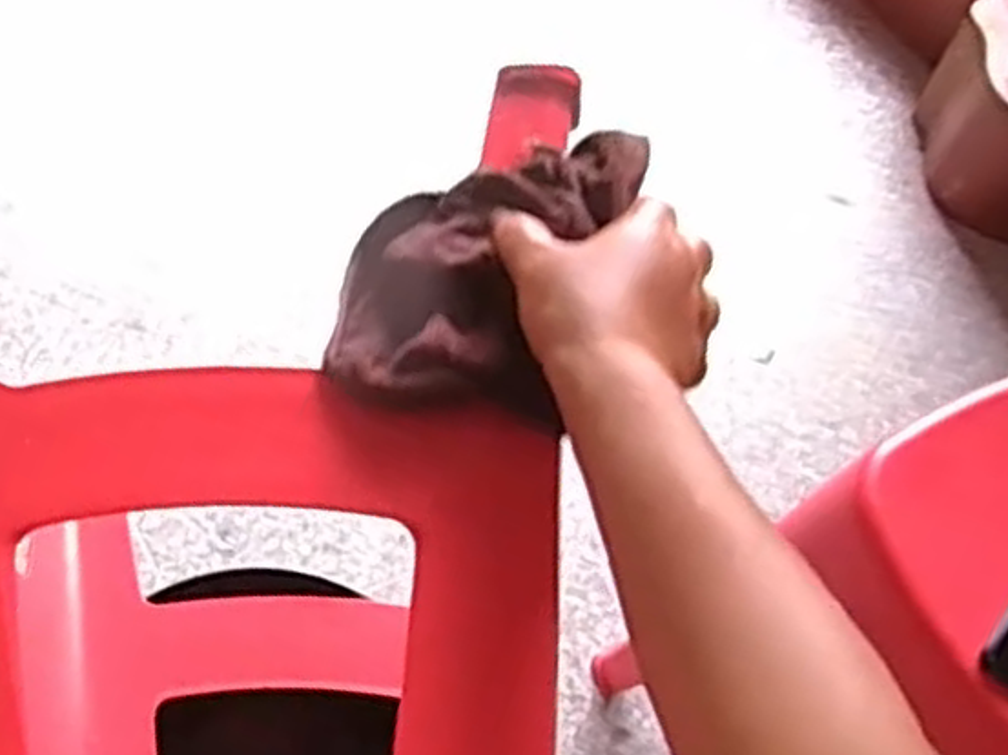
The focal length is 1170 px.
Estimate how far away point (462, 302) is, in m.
0.526
